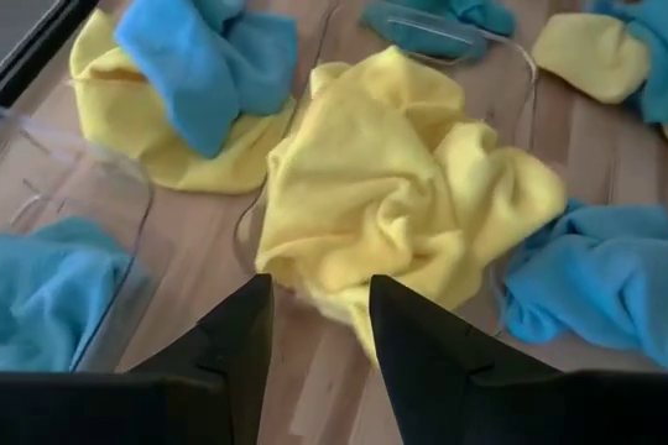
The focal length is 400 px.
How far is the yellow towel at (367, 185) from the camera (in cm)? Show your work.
Actual size ≈ 15.2 cm
Endpoints: (301, 124), (477, 287)
Size in the image = sqrt((477 - 301)^2 + (287 - 124)^2) = 240 px
Distance from the camera = focal length * actual size / size in the image = 400 * 15.2 / 240 = 25.3 cm
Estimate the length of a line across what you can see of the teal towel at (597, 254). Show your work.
Actual size ≈ 11.5 cm
Endpoints: (592, 342), (600, 207)
Size in the image = sqrt((600 - 592)^2 + (342 - 207)^2) = 135 px
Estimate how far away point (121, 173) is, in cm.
37.3
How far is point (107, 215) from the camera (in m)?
0.356
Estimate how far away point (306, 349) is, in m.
0.319
